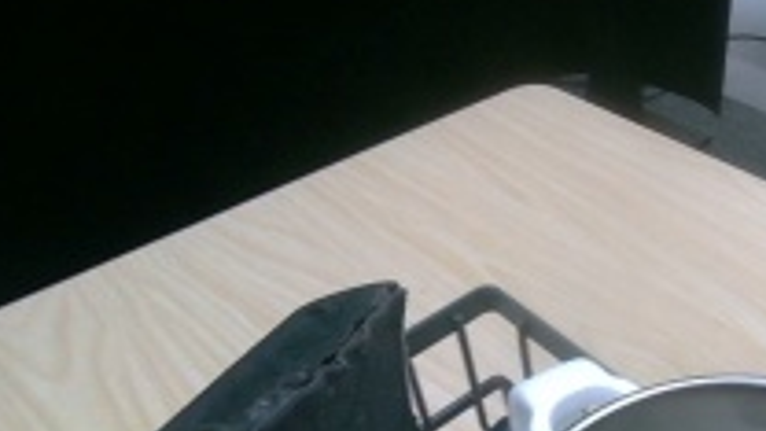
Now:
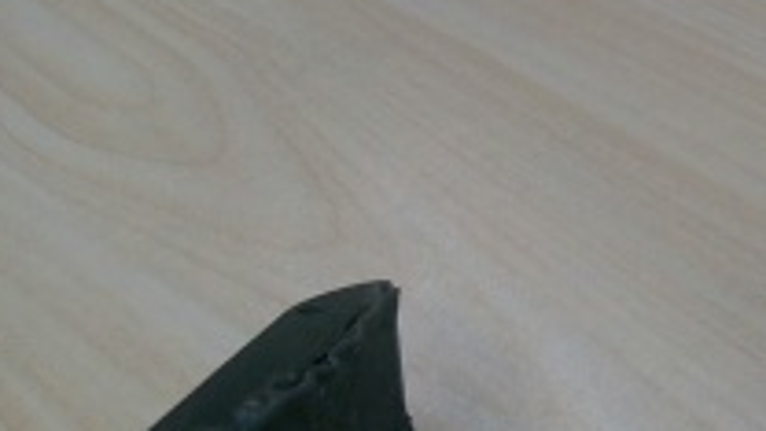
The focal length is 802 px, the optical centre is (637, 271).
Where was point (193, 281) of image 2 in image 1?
out of view
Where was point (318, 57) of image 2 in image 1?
out of view
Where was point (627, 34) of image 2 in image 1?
out of view
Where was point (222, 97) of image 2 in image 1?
out of view
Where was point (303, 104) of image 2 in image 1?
out of view
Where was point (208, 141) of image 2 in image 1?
out of view
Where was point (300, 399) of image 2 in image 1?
on the gripper
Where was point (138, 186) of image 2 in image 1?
out of view
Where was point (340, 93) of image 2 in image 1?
out of view
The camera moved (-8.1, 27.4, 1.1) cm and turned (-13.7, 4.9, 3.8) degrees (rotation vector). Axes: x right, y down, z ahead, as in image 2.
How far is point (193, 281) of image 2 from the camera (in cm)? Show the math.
Same point in image 1: out of view, so can't triangulate
Estimated depth ≈ 12.0 cm
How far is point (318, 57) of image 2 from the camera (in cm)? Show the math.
Same point in image 1: out of view, so can't triangulate
Estimated depth ≈ 15.1 cm
